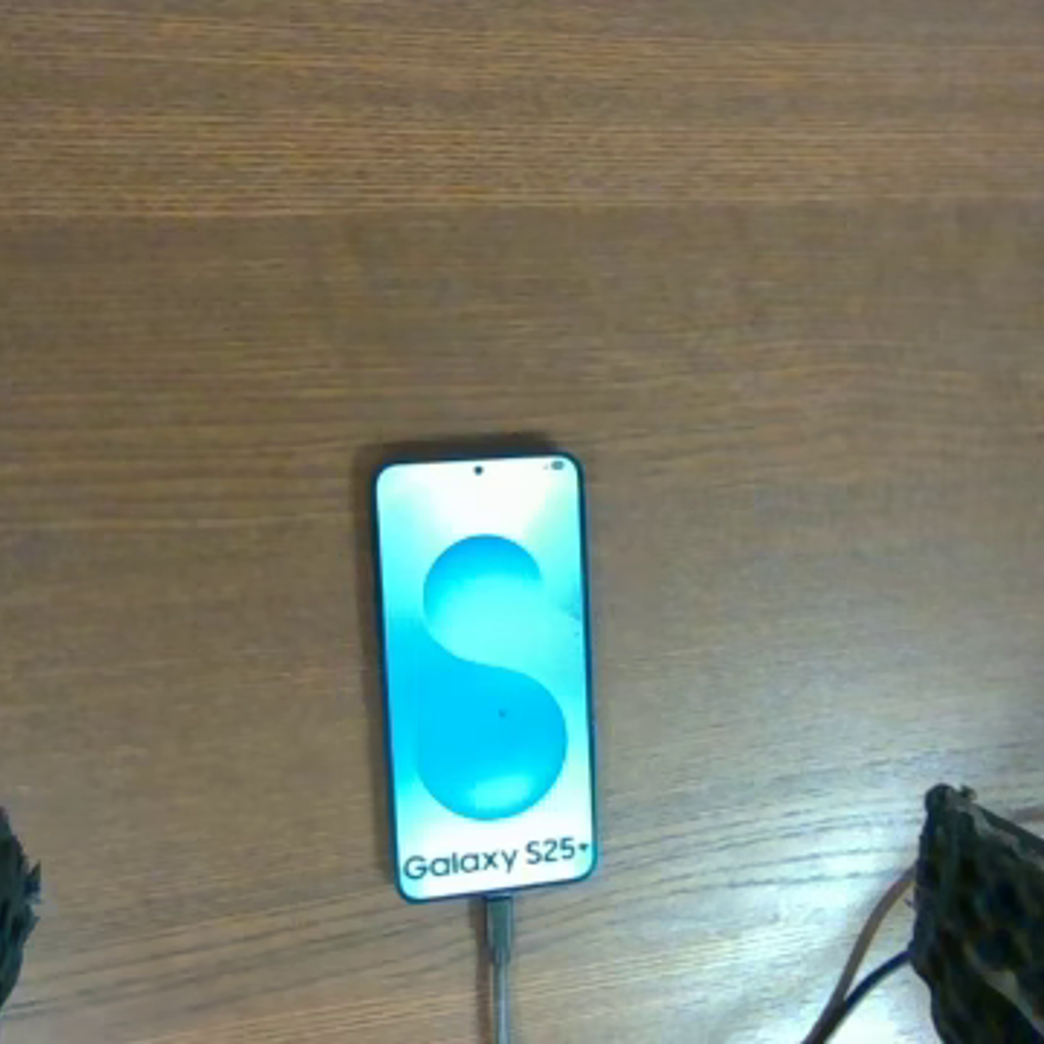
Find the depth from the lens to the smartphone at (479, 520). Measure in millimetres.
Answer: 328
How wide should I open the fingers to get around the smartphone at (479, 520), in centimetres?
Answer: 7.2
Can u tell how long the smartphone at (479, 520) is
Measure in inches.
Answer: 6.1
